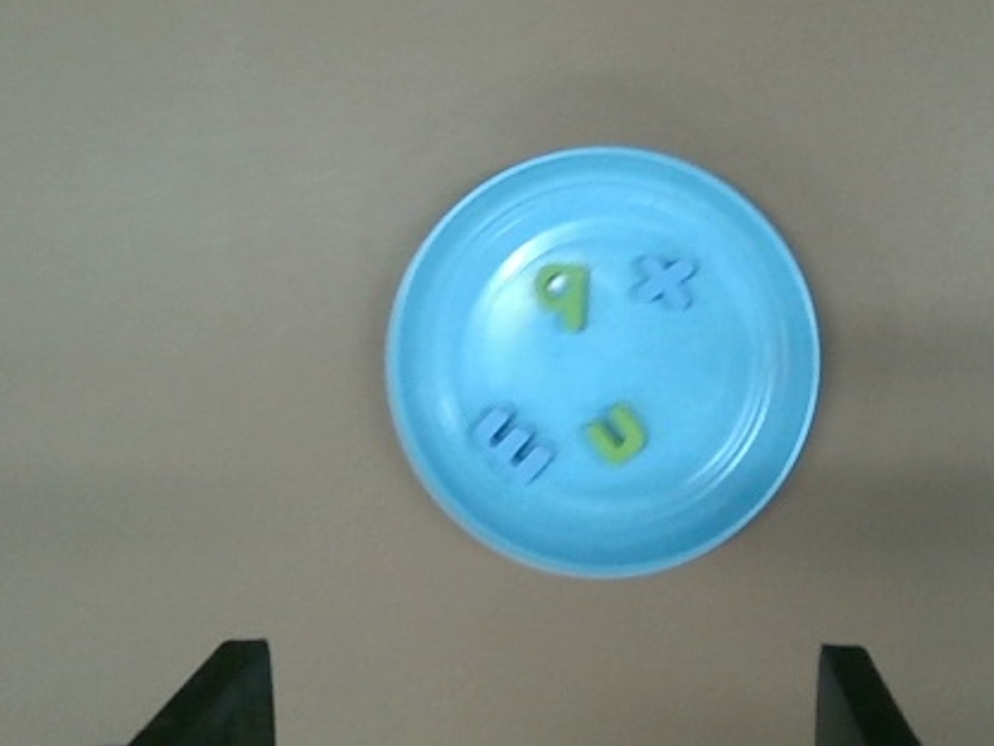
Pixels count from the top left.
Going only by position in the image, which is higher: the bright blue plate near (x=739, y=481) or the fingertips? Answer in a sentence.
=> The bright blue plate near (x=739, y=481) is higher in the image.
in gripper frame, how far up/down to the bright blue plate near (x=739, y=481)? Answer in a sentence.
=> Move the gripper 1.0 inches down.
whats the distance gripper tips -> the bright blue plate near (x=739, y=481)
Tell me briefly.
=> 11.4 inches, roughly.
